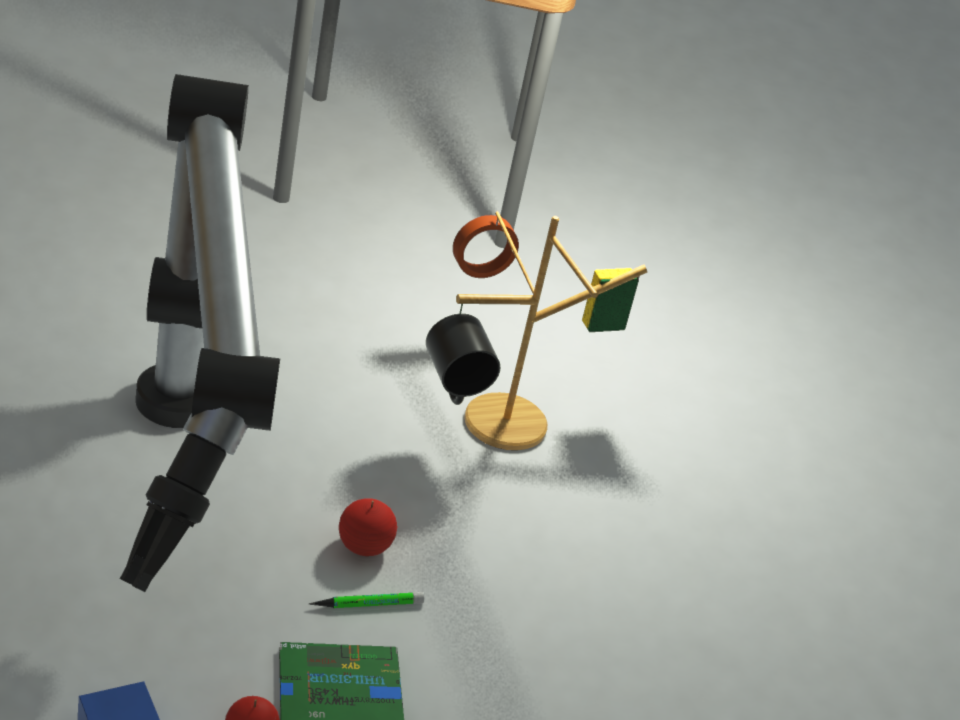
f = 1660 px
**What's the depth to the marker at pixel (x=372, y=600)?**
about 2.06 m

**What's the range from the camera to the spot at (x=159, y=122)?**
about 2.92 m

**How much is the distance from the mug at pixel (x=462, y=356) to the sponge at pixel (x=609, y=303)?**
about 0.22 m

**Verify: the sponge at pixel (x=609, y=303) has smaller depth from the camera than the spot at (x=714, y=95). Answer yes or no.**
yes

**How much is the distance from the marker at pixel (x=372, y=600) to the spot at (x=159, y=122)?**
about 1.20 m

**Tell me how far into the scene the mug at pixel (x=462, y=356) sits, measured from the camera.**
about 2.30 m

